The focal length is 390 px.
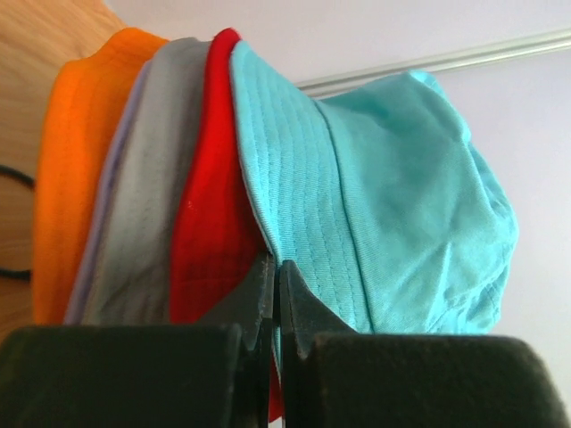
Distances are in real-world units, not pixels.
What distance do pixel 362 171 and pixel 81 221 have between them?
119 mm

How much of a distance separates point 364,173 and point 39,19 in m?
0.316

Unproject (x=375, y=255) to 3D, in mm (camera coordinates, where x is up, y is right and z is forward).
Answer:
(-17, 36, 156)

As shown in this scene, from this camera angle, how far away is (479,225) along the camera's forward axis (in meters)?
0.178

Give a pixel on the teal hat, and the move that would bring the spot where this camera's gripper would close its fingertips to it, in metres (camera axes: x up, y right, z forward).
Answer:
[376, 196], offset (0.028, 0.044, 0.026)

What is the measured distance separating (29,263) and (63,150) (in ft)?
0.592

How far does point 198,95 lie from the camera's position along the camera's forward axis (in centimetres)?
15.2

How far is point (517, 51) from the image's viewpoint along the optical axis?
79.3cm

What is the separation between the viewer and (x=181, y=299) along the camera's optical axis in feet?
0.408

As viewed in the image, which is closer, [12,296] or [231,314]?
[231,314]

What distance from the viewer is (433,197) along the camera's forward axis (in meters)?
0.177

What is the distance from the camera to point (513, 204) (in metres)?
0.796

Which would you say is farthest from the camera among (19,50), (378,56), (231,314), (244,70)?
(378,56)

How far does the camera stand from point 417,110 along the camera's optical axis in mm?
209

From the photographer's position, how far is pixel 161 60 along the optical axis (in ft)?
0.486

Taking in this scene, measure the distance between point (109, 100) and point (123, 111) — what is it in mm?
12

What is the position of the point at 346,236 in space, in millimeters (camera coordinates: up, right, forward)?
(-9, 25, 156)

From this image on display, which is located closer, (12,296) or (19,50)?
(12,296)
